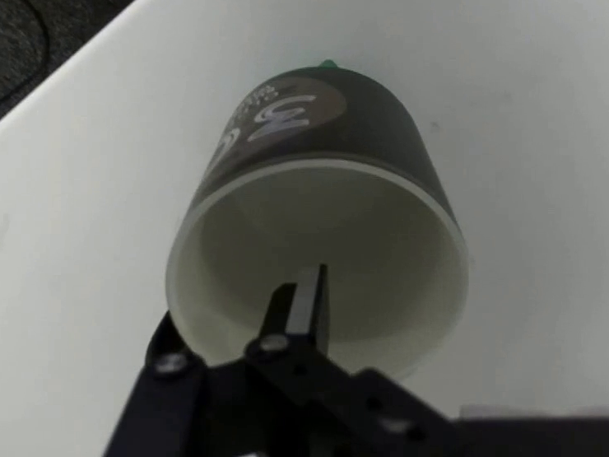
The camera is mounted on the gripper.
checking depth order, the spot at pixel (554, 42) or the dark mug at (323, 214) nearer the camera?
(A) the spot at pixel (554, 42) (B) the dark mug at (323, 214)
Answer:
(A)
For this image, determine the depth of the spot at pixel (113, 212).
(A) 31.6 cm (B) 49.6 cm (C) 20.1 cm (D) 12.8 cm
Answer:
(A)
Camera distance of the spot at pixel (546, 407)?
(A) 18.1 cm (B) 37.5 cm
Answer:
(B)
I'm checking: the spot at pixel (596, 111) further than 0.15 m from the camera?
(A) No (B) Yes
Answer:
(B)
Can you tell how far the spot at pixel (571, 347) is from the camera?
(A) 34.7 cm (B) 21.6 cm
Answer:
(A)
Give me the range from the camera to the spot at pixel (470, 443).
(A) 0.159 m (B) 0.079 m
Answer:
(B)
